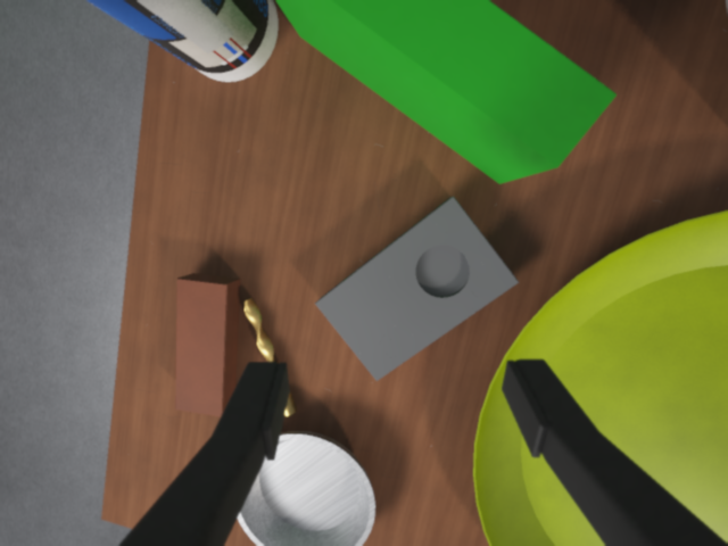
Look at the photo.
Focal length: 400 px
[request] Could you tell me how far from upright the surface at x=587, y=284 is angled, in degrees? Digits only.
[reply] 55
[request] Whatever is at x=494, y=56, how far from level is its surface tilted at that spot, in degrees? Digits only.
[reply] 0
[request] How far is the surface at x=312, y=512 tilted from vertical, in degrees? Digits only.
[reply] 90
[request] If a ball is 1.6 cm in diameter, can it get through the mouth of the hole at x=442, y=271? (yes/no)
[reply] yes
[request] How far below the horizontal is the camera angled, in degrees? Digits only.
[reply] 78
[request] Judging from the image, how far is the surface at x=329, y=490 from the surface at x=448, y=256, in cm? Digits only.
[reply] 17.2
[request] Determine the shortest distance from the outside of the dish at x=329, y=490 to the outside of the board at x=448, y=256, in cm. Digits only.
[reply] 4.7
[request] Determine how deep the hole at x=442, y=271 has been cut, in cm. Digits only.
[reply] 0.4
